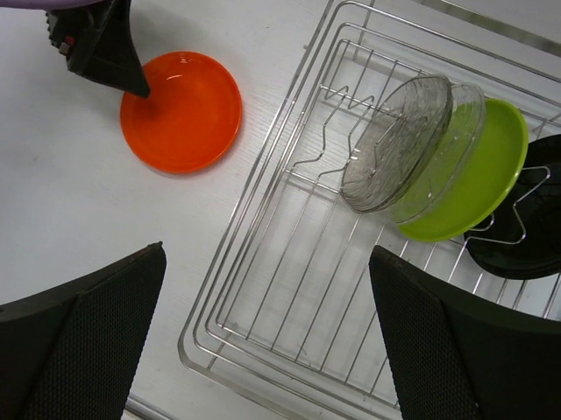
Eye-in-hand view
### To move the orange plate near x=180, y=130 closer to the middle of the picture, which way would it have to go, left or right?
right

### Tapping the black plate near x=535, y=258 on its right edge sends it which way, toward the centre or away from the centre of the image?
toward the centre

